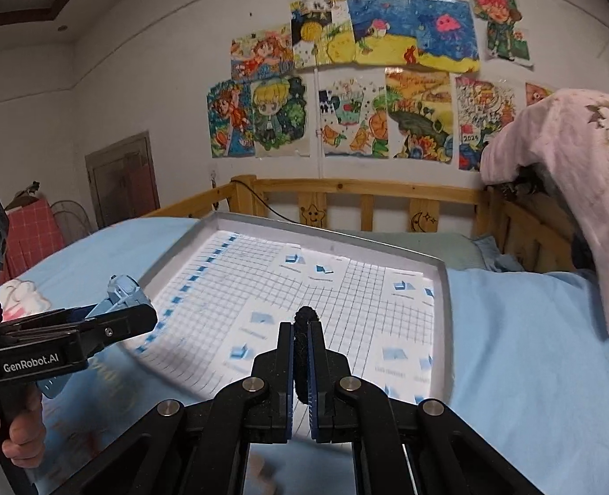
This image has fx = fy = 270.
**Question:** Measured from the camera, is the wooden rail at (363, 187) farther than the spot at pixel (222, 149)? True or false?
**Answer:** false

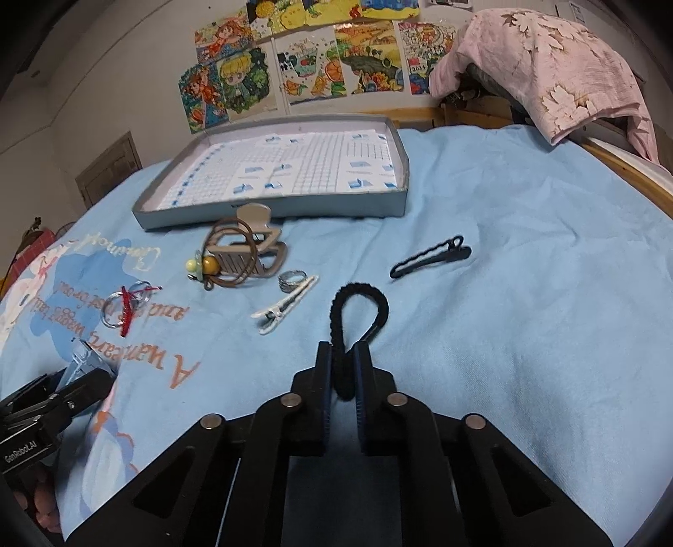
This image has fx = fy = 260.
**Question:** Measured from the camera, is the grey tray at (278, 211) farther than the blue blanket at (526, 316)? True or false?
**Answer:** true

